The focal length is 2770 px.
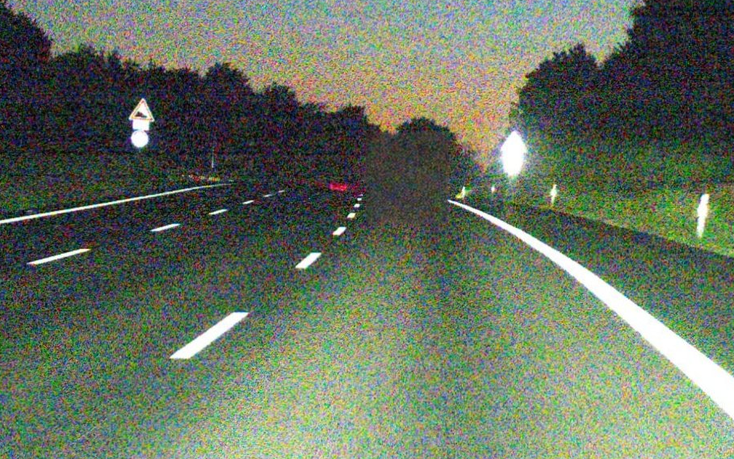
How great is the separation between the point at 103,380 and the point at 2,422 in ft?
8.61

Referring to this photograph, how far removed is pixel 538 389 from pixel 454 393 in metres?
0.74

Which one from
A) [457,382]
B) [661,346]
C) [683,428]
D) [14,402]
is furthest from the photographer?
[661,346]

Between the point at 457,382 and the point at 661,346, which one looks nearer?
the point at 457,382

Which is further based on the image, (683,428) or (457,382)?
(457,382)

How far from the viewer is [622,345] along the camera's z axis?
900 inches

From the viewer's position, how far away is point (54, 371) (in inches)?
776

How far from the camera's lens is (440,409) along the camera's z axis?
55.4 ft

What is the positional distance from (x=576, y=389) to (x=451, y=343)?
4411mm

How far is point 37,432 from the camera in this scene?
15.5 metres

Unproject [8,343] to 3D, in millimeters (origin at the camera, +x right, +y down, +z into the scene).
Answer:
(-2881, 910, 22405)

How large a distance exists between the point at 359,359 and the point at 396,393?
8.99 feet

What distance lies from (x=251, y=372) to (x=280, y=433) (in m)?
4.48

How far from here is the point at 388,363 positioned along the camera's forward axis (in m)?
20.7

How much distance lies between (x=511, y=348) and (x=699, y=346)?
1662 millimetres

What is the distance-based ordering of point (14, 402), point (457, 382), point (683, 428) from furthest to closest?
1. point (457, 382)
2. point (14, 402)
3. point (683, 428)

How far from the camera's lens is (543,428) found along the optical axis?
51.4ft

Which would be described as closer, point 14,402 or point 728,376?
point 14,402

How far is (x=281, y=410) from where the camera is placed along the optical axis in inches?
660

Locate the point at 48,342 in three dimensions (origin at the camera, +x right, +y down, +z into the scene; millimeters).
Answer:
(-2594, 908, 22676)

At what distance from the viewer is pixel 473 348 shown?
22.1 m

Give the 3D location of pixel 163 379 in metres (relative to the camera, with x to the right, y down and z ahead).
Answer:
(-1.38, 1.01, 18.87)

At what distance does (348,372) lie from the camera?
19.8 meters
